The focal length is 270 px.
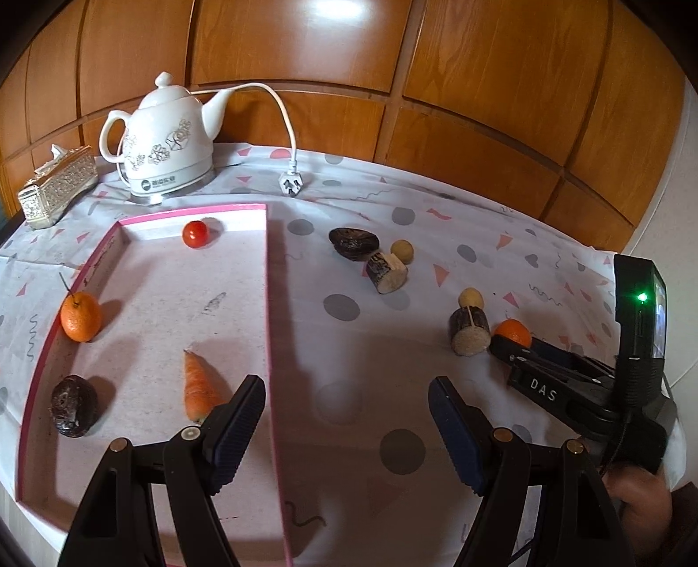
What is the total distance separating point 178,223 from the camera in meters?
0.25

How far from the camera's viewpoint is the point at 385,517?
108 millimetres

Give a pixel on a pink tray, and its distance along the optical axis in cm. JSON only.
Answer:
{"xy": [238, 306], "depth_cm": 19.8}

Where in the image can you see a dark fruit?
[74,405]

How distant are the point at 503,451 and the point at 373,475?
9.6 cm

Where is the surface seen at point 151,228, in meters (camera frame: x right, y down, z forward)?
(-0.217, -0.065, 0.238)

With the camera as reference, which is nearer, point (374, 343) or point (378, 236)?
point (374, 343)

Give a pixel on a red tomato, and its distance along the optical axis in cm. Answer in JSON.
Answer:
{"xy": [195, 234], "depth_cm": 23.0}

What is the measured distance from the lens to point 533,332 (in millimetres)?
255

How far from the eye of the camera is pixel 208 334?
0.571ft

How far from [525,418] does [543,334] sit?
0.13m

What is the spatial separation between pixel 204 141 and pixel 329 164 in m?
0.20

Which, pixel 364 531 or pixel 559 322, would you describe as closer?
pixel 364 531

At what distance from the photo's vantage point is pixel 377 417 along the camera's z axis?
15.6cm

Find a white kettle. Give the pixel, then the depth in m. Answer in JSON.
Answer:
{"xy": [165, 143], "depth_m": 0.265}

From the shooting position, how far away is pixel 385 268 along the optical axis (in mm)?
229

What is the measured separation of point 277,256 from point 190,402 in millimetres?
160

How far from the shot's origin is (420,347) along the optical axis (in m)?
0.21

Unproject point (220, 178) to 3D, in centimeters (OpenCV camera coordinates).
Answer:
(-20.3, -17.2, 37.7)

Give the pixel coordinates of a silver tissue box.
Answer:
[57, 187]

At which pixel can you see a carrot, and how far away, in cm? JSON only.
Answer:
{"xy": [199, 386], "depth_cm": 12.9}

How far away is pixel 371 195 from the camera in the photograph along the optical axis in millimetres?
395

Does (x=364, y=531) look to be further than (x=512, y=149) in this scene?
No
